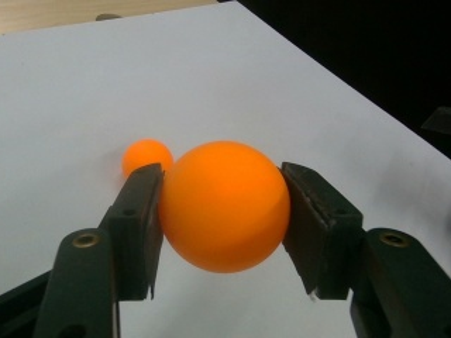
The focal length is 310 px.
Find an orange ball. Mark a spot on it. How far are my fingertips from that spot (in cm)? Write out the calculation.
Where the fingertips would meet: at (217, 189), depth: about 11.4 cm
Orange ball: at (226, 200), depth: about 7.1 cm
Ahead = object depth - fingertip depth = 7.1 - 11.4 = -4.3 cm
Right of the fingertips: about -0.2 cm
Down from the fingertips: about 0.0 cm
Straight-line distance = sqrt(ahead^2 + right^2 + down^2) = sqrt((-4.3)^2 + (-0.2)^2 + 0.0^2) = 4.3 cm
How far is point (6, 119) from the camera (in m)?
0.25
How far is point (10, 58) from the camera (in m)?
0.29
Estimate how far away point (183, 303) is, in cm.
20.5
